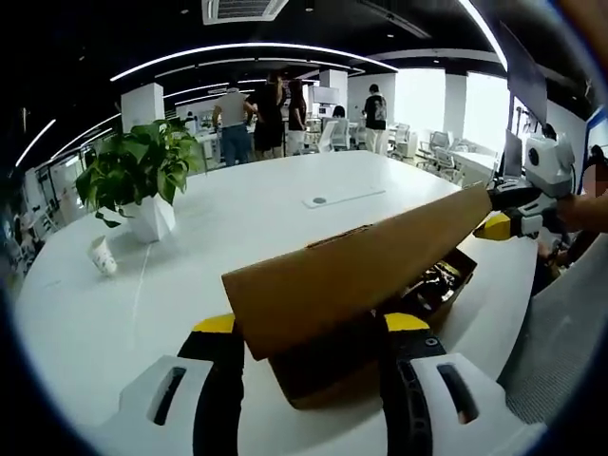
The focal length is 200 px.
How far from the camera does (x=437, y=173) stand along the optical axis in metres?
3.25

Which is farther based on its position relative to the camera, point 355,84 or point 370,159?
point 355,84

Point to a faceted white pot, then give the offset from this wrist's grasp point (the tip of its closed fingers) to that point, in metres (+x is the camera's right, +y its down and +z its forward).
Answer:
[151, 220], offset (-0.393, -0.064, 0.257)

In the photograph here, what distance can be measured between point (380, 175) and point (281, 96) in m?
2.10

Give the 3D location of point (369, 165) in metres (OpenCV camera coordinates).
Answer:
(0.283, -0.298, 0.928)

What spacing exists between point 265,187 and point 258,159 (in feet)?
7.06

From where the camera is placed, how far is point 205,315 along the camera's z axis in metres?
0.26

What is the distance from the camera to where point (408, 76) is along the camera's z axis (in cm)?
399.6

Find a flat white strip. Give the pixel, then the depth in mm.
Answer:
(344, 199), 596 mm

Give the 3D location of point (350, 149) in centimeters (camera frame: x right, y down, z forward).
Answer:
(76.7, -152.4, 374.0)

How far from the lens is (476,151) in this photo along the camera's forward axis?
9.987ft

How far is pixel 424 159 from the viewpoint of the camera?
4.00 m

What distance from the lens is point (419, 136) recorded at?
425.8 cm

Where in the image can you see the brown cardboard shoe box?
(323, 374)

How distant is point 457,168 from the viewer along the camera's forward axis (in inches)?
112.47

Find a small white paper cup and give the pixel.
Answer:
(103, 256)

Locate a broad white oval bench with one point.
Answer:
(285,209)

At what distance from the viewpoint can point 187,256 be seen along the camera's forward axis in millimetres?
375

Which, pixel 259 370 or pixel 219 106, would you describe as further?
pixel 219 106

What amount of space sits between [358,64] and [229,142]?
17.322 feet

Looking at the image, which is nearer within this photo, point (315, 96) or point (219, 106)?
point (219, 106)

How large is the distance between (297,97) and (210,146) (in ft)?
5.92
